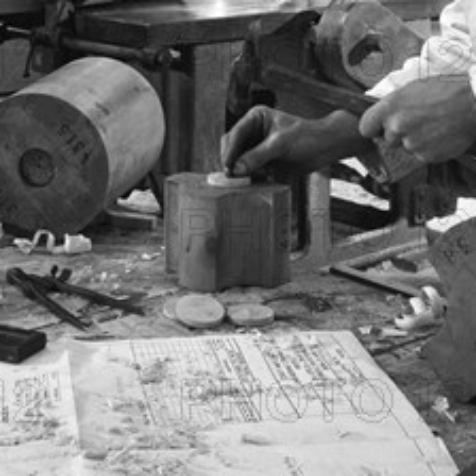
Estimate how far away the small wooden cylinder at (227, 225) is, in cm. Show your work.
Edge pixels: (164, 232), (291, 232)
Physical size across the view ~ 20.7 cm
Apparent size = 291 - 164 = 127 px
Focal length ~ 1290 px
Depth = focal length * physical size / apparent size = 1290 * 20.7 / 127 = 210.3 cm
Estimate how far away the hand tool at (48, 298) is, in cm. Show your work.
Edge pixels: (7, 270), (83, 331)
Physical size across the view ~ 15.8 cm
Apparent size = sqrt((83 - 7)**2 + (331 - 270)**2) = 97 px
Depth = focal length * physical size / apparent size = 1290 * 15.8 / 97 = 210.1 cm
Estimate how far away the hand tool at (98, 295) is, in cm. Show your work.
Edge pixels: (48, 276), (143, 307)
Physical size across the view ~ 16.2 cm
Apparent size = sqrt((143 - 48)**2 + (307 - 276)**2) = 100 px
Depth = focal length * physical size / apparent size = 1290 * 16.2 / 100 = 209.0 cm
